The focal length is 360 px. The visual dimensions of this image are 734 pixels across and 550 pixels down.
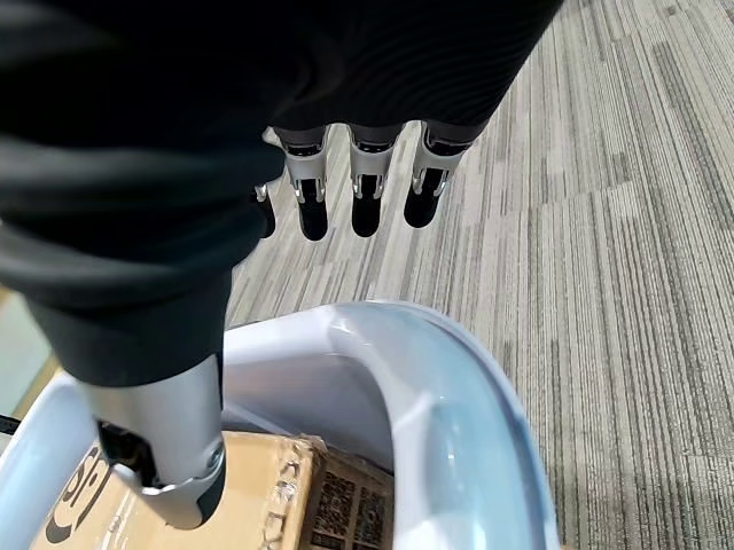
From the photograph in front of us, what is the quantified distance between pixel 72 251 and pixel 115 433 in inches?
1.33

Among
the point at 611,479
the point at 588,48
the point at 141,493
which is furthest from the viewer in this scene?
the point at 588,48

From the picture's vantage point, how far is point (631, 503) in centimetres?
37.3

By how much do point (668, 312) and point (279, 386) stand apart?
19.84 inches

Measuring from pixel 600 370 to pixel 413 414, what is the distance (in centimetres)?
47.6

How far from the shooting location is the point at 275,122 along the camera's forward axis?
0.346 ft

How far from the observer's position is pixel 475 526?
6.7 cm

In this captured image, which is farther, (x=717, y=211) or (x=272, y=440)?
(x=717, y=211)

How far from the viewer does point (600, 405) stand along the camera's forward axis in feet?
1.410

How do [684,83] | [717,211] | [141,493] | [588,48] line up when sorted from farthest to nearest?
[588,48], [684,83], [717,211], [141,493]

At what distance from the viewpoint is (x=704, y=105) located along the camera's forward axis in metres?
0.520

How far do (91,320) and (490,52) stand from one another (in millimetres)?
81

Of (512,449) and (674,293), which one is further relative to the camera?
(674,293)

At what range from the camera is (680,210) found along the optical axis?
1.569ft

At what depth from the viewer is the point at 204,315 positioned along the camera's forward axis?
0.197 feet

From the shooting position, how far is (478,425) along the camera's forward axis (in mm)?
76

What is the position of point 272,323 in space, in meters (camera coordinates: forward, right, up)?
(0.136, -0.029, -0.012)

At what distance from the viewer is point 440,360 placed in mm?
86

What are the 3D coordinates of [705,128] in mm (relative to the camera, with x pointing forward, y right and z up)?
(504, 507, 234)

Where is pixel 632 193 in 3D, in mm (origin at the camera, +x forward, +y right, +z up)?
(529, 414, 146)

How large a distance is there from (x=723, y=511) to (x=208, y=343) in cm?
50.7

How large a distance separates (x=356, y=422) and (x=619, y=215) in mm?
569

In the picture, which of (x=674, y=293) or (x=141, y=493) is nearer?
(x=141, y=493)
